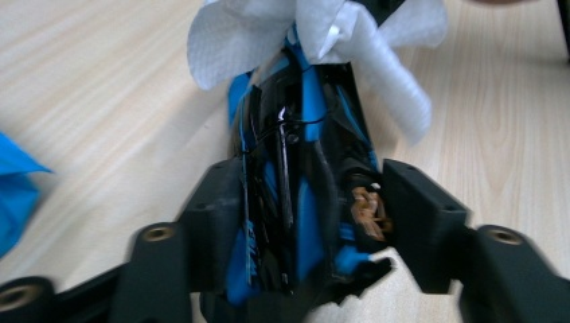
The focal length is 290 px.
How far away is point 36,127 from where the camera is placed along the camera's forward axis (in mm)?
149

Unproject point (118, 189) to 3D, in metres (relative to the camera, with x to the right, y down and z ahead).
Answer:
(-0.080, 0.013, 0.139)

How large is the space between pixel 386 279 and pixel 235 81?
136 mm

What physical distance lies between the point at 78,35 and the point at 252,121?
161 millimetres

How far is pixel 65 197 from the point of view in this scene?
13.3cm

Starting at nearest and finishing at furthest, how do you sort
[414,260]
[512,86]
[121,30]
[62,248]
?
[414,260], [62,248], [121,30], [512,86]

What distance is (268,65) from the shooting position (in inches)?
4.40

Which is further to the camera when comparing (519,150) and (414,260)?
(519,150)

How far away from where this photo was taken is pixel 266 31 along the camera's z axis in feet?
0.367

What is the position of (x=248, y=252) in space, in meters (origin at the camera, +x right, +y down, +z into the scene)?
(-0.011, 0.026, 0.085)

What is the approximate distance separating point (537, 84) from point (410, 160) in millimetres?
157

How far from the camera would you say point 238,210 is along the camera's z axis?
8.3 centimetres

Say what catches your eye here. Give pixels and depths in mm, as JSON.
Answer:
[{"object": "black-and-blue toy car", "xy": [303, 182], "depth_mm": 84}]

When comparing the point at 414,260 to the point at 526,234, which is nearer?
the point at 414,260

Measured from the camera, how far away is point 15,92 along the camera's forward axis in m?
0.157

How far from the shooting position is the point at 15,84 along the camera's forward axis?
0.524ft

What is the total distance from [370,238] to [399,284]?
0.256 feet

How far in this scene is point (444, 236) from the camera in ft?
0.225
